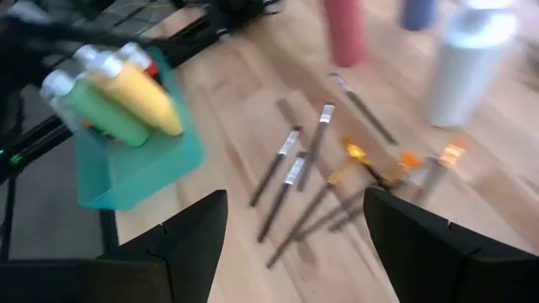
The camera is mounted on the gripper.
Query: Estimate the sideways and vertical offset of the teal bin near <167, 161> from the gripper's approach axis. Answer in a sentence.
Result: You'd move 0.166 m left and 0.095 m down.
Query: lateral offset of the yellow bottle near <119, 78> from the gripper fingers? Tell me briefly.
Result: Probably 0.220 m left.
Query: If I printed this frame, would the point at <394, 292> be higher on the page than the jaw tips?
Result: No.
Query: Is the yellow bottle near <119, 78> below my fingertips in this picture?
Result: No.
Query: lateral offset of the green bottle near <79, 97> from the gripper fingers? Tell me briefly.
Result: Probably 0.288 m left.
